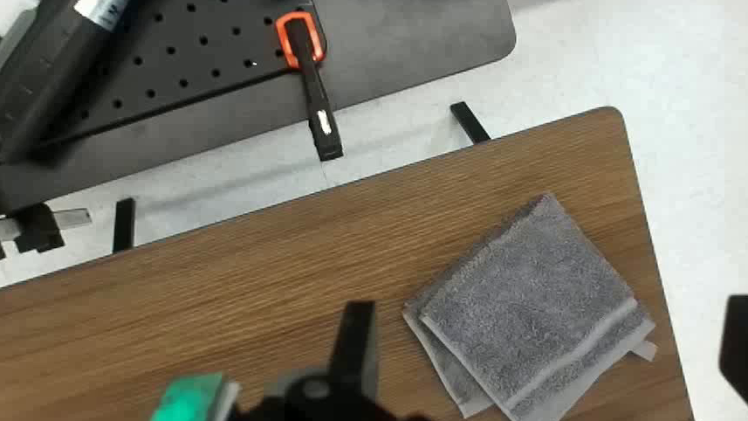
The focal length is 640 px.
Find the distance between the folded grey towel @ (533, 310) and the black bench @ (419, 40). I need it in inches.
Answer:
Approx. 10.6 in.
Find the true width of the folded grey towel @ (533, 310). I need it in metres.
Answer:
Approx. 0.203 m.
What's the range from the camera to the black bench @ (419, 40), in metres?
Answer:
Approx. 0.538 m.
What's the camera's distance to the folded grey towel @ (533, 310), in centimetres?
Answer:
Approx. 62.0 cm.
